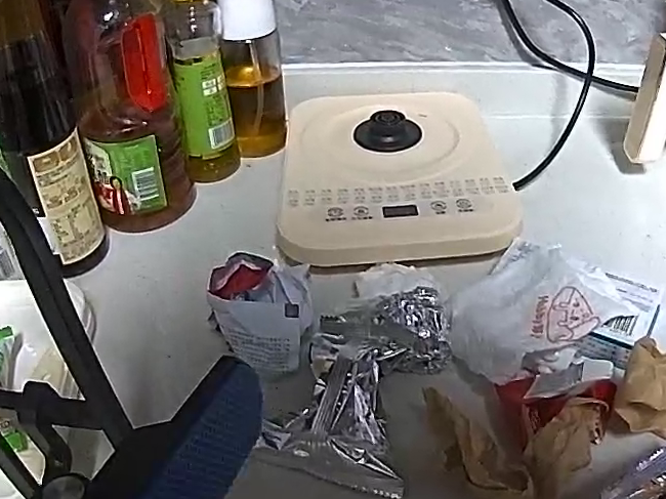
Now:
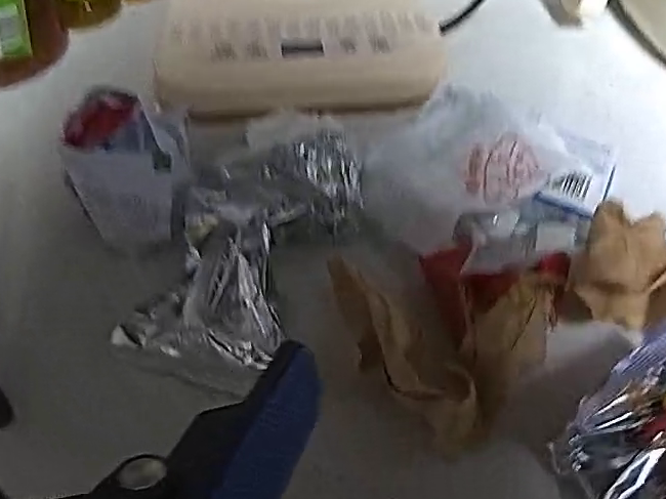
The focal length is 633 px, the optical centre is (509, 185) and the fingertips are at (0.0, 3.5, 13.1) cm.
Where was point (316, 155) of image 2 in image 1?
[413, 307]
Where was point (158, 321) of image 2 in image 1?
[291, 431]
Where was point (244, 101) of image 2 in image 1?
[353, 257]
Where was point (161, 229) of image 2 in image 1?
[292, 362]
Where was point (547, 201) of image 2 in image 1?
[601, 337]
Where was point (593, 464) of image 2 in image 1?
out of view
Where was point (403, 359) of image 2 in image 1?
[478, 461]
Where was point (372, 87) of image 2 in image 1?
[459, 243]
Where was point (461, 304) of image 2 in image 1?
[525, 421]
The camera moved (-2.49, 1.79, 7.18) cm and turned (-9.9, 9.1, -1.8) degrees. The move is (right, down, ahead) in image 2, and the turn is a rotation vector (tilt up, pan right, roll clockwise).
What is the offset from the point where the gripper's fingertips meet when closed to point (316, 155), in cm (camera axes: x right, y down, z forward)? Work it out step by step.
Same point in image 1: (413, 307)
Lens distortion: too large to triangulate
Depth by eye ≈ 24.9 cm
Right of the camera ≈ -7.9 cm
Down from the camera ≈ -1.2 cm
Offset = (right, down, depth) − fingertips = (-7.9, -1.2, 24.9) − (0.0, 3.5, 13.1) = (-7.9, -4.7, 11.8) cm
Between the fingers? no
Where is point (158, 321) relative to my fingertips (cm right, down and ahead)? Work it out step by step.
Same point in image 1: (291, 431)
Lens distortion: too large to triangulate
Depth by eye ≈ 19.9 cm
Right of the camera ≈ -12.6 cm
Down from the camera ≈ 4.9 cm
Offset = (right, down, depth) − fingertips = (-12.6, 4.9, 19.9) − (0.0, 3.5, 13.1) = (-12.6, 1.4, 6.8) cm
Between the fingers? no
